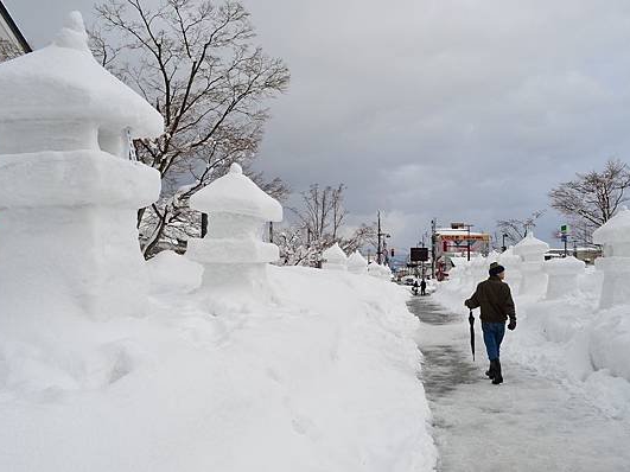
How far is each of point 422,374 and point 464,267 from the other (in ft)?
83.1

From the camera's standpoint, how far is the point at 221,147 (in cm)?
1451

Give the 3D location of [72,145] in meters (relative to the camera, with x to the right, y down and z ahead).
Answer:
(-1.95, -0.73, 3.84)

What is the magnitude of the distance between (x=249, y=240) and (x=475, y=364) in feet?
14.3

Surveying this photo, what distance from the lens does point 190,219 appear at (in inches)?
642

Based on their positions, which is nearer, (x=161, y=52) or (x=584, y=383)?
(x=584, y=383)

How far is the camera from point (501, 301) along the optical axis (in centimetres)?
702

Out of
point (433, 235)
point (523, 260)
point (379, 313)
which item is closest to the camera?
point (379, 313)

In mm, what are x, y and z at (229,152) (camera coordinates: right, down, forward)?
(-2619, -2566, 14545)

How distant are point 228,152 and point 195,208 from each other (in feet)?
25.7

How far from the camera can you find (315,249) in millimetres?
31709

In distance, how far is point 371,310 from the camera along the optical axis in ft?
39.4

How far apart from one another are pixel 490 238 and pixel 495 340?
73475 mm

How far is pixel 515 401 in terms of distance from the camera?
18.7 ft

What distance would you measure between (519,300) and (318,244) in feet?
63.0

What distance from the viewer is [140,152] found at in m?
13.3

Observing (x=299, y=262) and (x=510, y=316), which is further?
(x=299, y=262)

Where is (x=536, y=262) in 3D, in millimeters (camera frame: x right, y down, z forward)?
(7288, 878, 15380)

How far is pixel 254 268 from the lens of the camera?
718 cm

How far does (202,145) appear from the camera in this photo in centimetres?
1429

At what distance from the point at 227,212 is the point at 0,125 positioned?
3491mm

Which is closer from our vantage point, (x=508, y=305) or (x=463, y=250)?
(x=508, y=305)

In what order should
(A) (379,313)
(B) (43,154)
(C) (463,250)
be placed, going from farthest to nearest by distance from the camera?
(C) (463,250) → (A) (379,313) → (B) (43,154)
